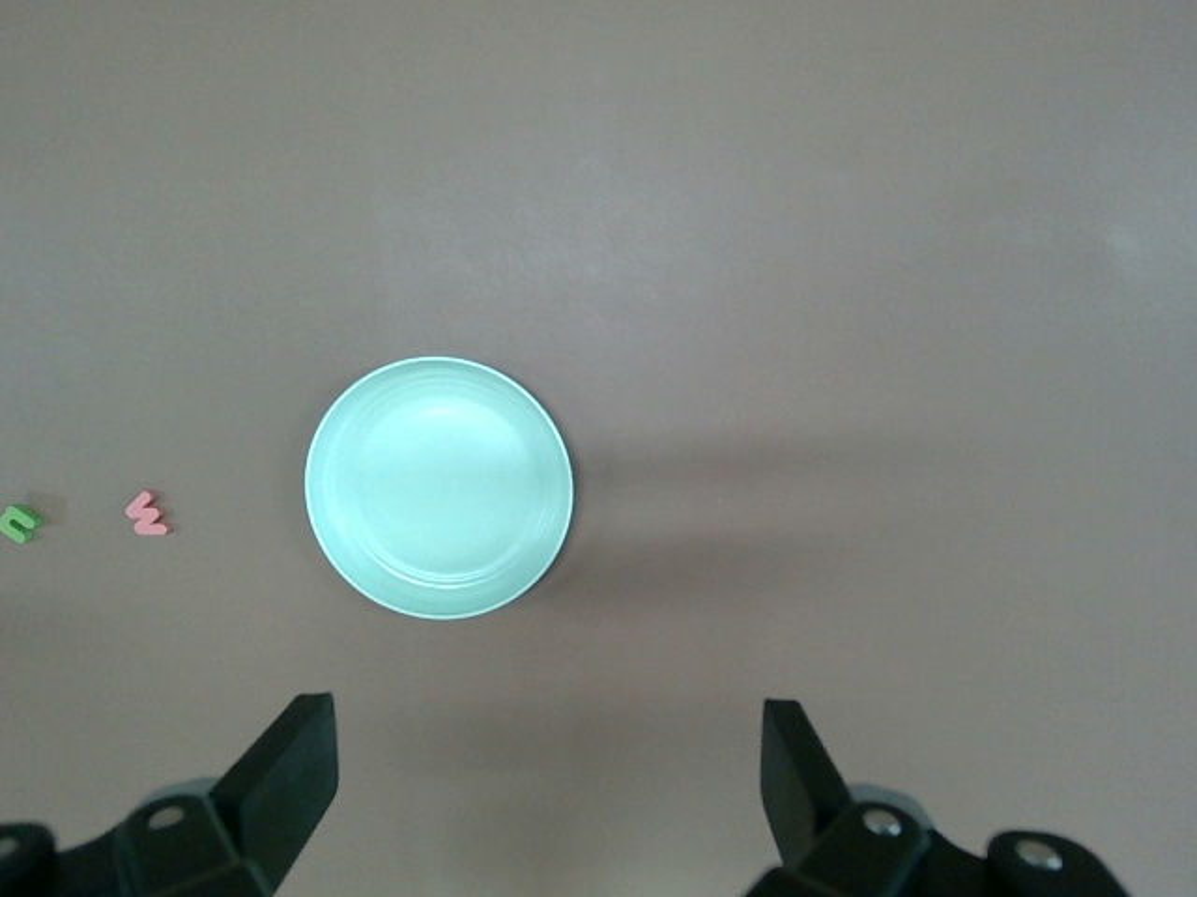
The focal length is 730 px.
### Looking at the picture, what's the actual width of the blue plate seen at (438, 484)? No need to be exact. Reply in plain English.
Close to 197 millimeters.

